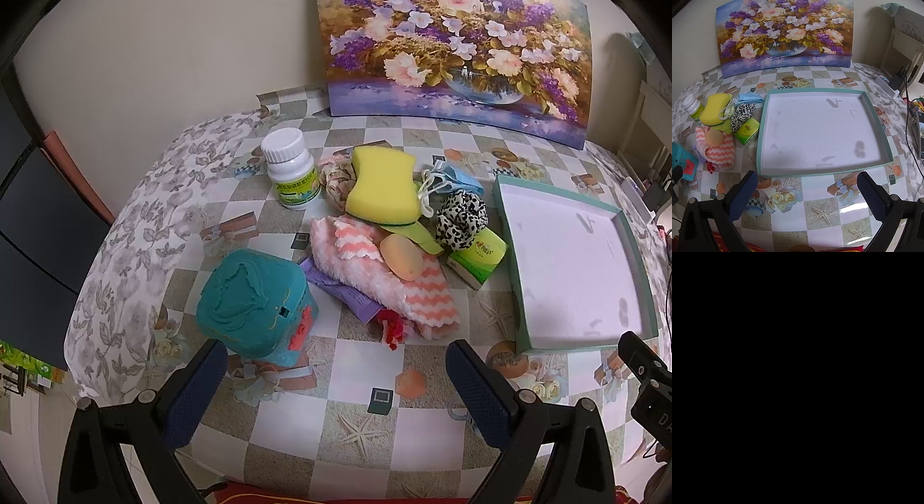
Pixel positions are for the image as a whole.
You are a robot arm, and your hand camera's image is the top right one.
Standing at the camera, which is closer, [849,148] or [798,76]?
[849,148]

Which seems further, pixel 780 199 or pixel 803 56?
pixel 803 56

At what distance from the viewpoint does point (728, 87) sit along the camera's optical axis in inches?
16.11

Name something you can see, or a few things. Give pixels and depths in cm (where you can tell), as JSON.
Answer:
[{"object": "teal-rimmed white tray", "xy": [855, 126], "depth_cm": 27.8}, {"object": "sponge", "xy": [715, 110], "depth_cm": 25.2}, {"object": "cloth", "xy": [720, 150], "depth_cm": 23.3}, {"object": "flower painting", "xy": [785, 33]}]

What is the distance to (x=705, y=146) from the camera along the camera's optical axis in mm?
207

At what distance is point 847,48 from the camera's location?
15.79 inches

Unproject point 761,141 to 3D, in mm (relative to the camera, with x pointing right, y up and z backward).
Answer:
(-77, -31, -242)

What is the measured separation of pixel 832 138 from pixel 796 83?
8.95 inches

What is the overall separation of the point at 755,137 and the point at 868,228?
12.77 inches

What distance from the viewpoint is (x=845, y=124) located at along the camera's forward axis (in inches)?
11.08

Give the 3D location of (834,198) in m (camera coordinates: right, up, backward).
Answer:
(0.069, -0.138, -0.188)

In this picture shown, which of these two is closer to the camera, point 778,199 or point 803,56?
point 778,199

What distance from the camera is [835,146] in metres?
0.249

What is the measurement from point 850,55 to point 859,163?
452mm

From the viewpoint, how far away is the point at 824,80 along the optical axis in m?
0.386

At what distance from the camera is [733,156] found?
0.771ft

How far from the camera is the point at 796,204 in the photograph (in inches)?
7.36

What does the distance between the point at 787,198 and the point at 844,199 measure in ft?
0.362
